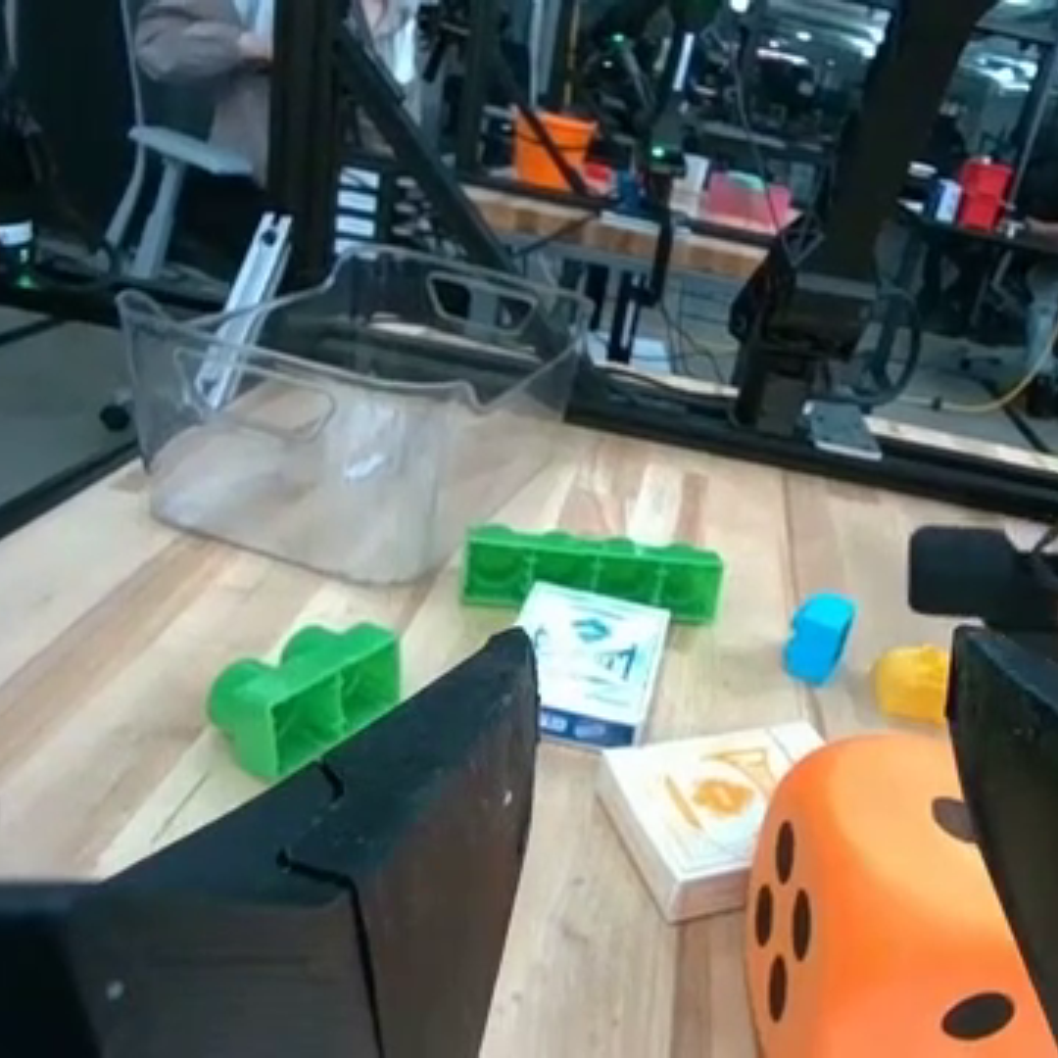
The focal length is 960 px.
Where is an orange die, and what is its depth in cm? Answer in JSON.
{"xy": [889, 980], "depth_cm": 22.6}
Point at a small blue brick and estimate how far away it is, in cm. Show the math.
Location: (824, 618)
Edges: (803, 679), (831, 595)
Size in the image = √((831 - 803)² + (679 - 595)²) = 89 px
True size ≈ 4.2 cm
Depth = focal length · true size / size in the image = 960 · 4.2 / 89 = 45.3 cm
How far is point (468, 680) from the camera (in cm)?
9.2
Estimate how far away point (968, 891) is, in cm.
23.3
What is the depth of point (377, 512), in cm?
44.6
